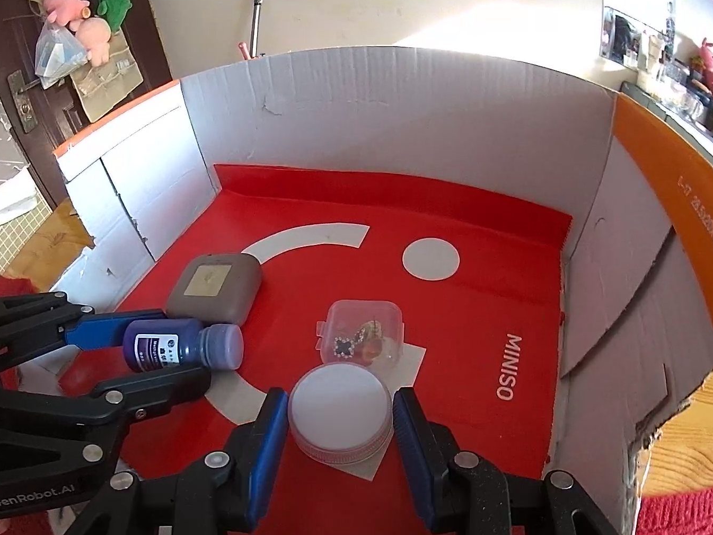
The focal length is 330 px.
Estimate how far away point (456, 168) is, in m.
0.15
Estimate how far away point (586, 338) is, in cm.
10.8
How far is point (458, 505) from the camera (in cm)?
6.4
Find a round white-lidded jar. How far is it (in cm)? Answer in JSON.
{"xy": [340, 419], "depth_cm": 11.4}
